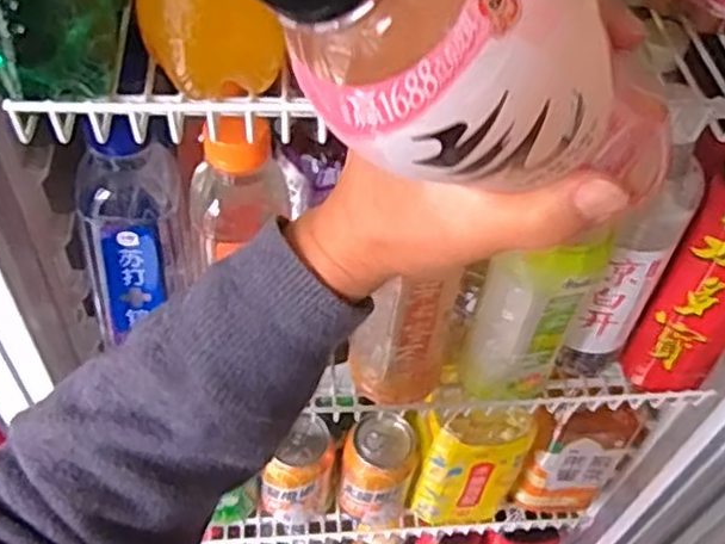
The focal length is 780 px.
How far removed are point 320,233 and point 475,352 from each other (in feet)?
0.852

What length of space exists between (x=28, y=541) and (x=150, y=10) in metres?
0.211

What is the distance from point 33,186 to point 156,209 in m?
0.061

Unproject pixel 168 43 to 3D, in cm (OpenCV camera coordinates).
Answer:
(-8.0, -9.4, 32.2)

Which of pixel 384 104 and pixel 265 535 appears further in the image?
pixel 265 535

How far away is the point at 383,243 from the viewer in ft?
0.885

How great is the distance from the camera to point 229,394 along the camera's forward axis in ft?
0.954

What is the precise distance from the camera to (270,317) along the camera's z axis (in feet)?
0.948

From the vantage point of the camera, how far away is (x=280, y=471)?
0.658 meters

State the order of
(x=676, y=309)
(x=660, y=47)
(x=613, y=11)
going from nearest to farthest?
1. (x=613, y=11)
2. (x=660, y=47)
3. (x=676, y=309)

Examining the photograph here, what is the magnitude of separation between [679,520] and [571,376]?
186 mm

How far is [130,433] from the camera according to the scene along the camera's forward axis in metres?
0.294

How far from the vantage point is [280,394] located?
0.997 ft

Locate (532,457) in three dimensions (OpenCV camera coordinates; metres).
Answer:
(0.149, 0.163, 0.689)

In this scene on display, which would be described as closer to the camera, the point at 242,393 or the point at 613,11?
the point at 613,11

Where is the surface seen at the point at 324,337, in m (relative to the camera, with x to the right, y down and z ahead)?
(-0.014, 0.025, 0.295)

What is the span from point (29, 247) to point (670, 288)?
38.4cm

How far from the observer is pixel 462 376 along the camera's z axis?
539mm

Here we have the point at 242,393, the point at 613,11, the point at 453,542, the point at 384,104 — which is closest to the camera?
the point at 384,104

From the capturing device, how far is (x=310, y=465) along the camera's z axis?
65.7cm

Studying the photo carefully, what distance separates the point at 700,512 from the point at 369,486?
10.68 inches

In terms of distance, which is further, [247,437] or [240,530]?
[240,530]

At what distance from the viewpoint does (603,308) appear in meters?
0.495
